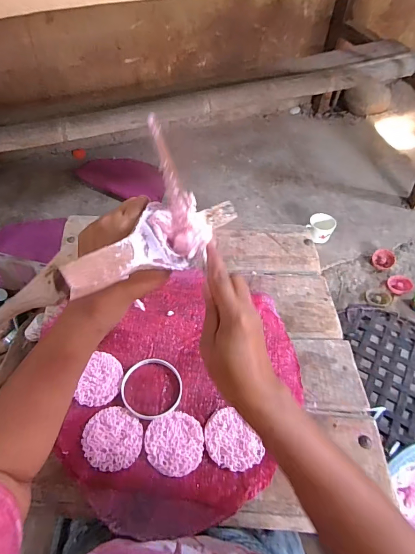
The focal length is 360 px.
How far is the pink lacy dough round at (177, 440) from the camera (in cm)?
48.5
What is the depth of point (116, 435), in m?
0.488
